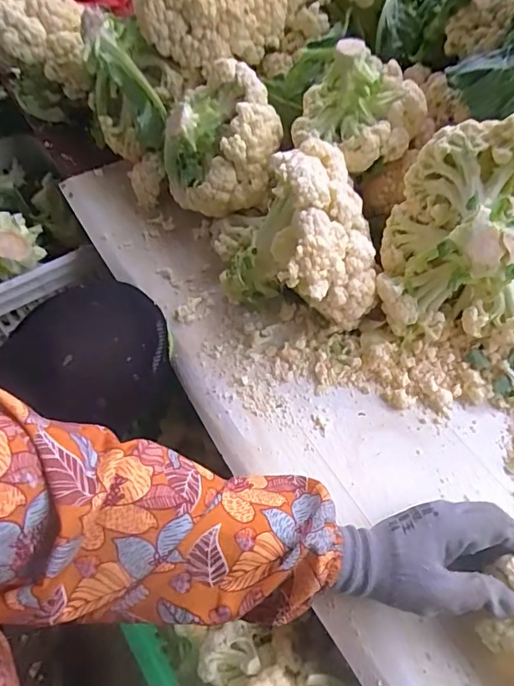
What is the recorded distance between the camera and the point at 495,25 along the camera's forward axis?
57.0 cm

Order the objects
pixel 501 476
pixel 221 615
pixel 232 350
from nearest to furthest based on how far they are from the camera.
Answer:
pixel 221 615 → pixel 501 476 → pixel 232 350

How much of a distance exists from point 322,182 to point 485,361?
243 mm

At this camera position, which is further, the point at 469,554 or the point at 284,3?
the point at 284,3

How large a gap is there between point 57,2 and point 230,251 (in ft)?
1.604

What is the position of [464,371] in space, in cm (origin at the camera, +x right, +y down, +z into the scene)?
(21.6, 3.1, 48.9)

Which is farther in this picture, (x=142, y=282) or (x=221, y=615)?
(x=142, y=282)

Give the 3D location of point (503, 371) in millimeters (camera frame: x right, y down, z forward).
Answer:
(254, 30, 482)

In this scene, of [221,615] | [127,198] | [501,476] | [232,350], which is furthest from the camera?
[127,198]

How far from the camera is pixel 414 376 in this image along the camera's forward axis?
1.634 feet

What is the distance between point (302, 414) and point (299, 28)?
51.0 centimetres

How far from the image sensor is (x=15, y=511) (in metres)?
0.267

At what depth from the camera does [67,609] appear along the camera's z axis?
313mm

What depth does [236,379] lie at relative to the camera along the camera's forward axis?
1.724 ft

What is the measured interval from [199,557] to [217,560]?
0.013m

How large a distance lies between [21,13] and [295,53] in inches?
15.22

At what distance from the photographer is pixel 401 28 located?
660mm

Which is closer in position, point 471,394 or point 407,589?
point 407,589

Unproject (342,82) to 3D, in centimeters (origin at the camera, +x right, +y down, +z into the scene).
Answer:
(9.0, -26.6, 52.6)

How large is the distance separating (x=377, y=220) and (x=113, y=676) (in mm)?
704

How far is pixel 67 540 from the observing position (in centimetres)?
27.6

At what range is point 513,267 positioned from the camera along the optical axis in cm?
41.7

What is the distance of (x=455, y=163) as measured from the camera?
1.511 feet
